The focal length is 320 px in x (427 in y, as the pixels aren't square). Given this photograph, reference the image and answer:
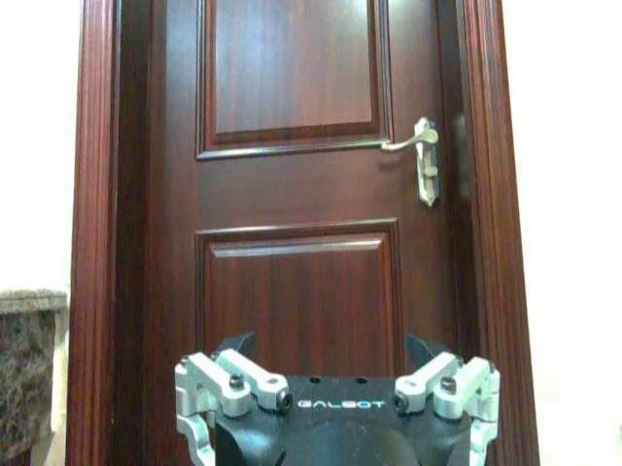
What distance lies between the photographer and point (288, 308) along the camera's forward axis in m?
0.679

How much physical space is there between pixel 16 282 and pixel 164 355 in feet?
0.928

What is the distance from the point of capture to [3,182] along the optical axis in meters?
0.619

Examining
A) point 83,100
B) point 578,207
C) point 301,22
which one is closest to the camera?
point 578,207

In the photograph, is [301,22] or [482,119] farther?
[301,22]

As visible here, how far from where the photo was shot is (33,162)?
0.623 metres

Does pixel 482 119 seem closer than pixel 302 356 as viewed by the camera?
Yes

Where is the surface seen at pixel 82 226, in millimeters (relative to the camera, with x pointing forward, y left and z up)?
(595, 445, 17)

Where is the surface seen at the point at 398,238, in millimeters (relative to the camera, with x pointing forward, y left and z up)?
(678, -176, 0)

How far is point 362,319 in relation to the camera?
66.9cm

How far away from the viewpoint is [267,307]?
2.234 ft

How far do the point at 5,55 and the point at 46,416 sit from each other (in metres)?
0.553

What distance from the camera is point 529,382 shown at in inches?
20.84

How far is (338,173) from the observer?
69.8 cm

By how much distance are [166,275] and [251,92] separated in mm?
361

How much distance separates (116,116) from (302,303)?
1.544 feet

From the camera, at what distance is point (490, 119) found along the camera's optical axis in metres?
0.576

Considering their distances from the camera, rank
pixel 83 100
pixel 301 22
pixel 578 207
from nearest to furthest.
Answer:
pixel 578 207 < pixel 83 100 < pixel 301 22

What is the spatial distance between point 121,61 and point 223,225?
0.323m

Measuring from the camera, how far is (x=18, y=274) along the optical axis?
0.591m

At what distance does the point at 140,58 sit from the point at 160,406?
576 mm

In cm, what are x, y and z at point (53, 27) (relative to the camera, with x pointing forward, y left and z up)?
(65.6, 54.9, 33.0)
